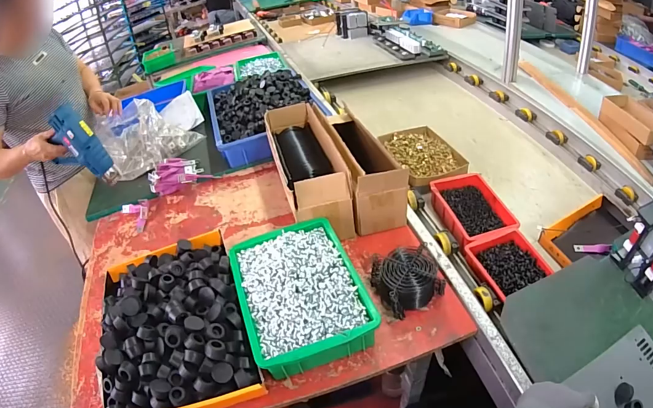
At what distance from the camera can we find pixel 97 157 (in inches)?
27.69

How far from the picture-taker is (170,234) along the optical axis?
30.28 inches

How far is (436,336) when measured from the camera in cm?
53.1

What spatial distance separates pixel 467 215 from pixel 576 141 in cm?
47.3

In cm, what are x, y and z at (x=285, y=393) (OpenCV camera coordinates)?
(-5.8, 26.8, 48.7)

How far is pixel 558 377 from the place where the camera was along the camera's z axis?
42.6 cm

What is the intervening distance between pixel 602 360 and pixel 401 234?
0.429 m

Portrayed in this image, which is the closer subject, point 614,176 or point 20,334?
point 614,176

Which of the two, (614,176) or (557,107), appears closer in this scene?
(614,176)

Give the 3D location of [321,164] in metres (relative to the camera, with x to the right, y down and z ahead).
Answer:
(-0.011, -0.083, 0.798)

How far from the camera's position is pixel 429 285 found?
58.0cm

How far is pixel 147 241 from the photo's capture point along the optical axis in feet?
2.508

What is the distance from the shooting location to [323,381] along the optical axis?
0.500 metres

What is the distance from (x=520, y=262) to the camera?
63.2 centimetres

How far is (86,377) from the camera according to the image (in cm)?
51.4

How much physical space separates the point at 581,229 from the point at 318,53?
1222mm

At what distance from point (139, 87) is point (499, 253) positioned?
2.774 m

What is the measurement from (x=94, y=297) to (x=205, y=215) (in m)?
0.307

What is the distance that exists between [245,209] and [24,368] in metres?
1.498

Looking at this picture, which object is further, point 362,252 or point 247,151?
point 247,151

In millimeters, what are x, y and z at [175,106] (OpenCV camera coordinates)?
(-481, -315, 1111)

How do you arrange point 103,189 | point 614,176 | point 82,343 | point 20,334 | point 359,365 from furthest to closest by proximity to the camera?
point 20,334
point 103,189
point 614,176
point 82,343
point 359,365

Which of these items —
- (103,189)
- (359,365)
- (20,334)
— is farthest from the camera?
(20,334)
